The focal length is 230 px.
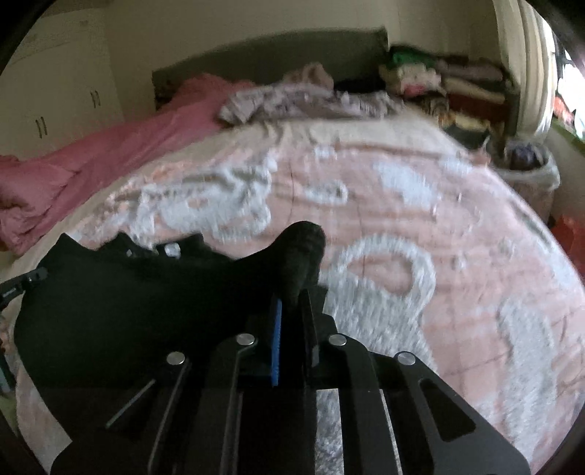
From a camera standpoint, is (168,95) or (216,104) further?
(168,95)

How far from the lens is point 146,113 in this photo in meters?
1.77

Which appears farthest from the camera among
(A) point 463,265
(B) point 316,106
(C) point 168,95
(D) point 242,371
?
(C) point 168,95

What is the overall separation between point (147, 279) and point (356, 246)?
21.2 centimetres

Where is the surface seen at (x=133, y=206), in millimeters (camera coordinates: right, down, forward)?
(-307, -65, 358)

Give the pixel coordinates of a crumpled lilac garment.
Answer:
(311, 98)

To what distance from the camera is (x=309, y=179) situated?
0.34 metres

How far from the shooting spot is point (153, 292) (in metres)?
0.18

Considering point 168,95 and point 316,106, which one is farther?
point 168,95

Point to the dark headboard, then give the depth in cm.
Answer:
(274, 54), 131.9 cm

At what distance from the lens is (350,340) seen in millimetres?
79

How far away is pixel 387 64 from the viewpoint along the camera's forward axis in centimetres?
114.2

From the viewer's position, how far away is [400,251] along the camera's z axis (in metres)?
0.20

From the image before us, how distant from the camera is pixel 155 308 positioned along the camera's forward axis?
0.534 ft

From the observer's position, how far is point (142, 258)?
0.21 meters

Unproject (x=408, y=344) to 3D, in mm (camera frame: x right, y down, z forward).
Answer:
(83, 74, 129)

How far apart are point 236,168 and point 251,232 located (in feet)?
0.61

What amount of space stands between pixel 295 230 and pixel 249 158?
352 millimetres

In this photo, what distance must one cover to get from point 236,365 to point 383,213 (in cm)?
23.6
